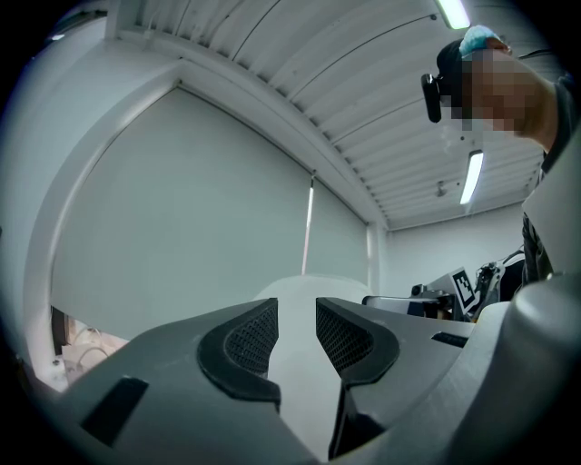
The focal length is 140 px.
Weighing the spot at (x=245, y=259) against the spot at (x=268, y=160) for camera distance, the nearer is the spot at (x=245, y=259).
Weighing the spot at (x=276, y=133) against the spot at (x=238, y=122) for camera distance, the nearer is the spot at (x=238, y=122).
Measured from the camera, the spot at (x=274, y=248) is 41.3in away.
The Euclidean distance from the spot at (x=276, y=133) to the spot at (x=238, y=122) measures 14.9in.
